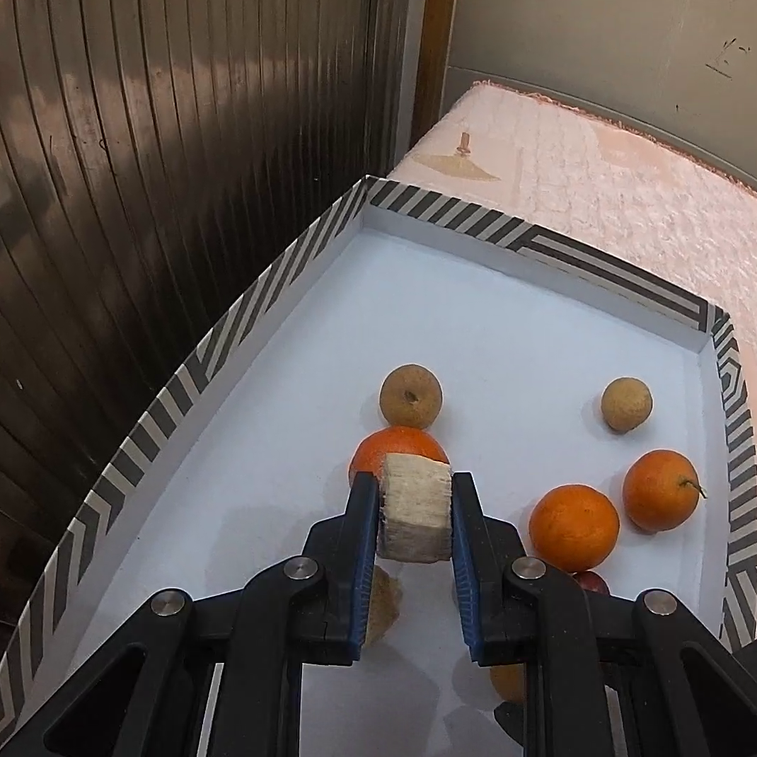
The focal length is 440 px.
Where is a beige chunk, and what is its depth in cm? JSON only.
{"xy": [417, 484], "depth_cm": 11.1}
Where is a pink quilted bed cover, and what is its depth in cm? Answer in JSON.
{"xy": [668, 214], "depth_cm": 33.4}
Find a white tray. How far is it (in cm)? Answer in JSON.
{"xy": [523, 318], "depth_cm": 21.5}
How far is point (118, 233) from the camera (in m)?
0.226
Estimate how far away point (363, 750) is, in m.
0.100
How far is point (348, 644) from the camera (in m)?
0.065
